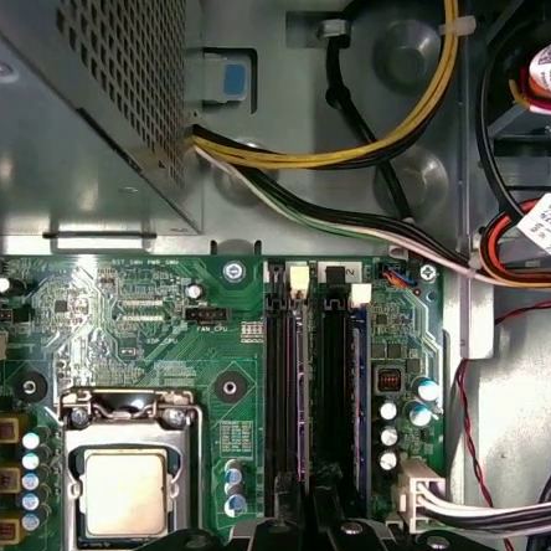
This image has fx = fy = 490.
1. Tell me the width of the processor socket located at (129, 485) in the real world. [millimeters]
Roughly 30mm
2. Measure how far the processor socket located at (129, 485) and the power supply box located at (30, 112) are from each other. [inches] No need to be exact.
Roughly 6in
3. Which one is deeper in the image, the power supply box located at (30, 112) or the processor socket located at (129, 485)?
The processor socket
